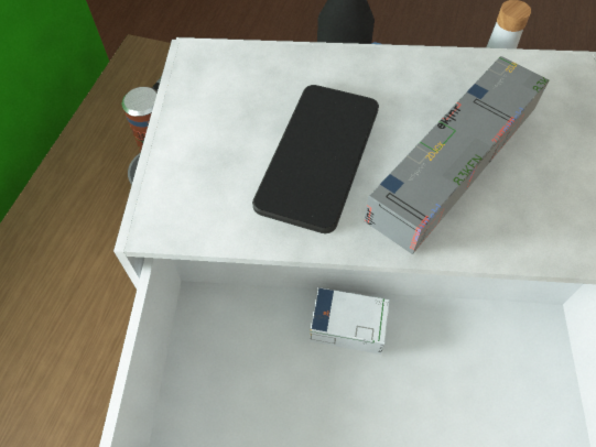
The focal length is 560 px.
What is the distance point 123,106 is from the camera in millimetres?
745

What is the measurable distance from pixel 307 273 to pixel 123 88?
569 mm

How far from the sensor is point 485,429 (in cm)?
51.3

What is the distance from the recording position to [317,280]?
1.853 feet

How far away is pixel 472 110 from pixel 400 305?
209mm

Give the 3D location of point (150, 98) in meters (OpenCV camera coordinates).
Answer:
(-0.200, -0.169, 0.749)

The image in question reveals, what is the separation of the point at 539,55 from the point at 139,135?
0.51 metres

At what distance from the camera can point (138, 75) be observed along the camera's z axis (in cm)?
95.9

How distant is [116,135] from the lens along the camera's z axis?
2.918 feet

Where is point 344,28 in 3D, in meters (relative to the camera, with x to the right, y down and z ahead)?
(0.060, -0.254, 0.721)

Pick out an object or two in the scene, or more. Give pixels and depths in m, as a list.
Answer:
- box (349, 320): 0.531 m
- phone (316, 159): 0.487 m

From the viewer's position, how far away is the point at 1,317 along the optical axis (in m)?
0.73

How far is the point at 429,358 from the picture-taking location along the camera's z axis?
54.6 centimetres

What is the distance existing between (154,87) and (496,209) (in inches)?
24.85

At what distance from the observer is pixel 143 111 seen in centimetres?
73.9
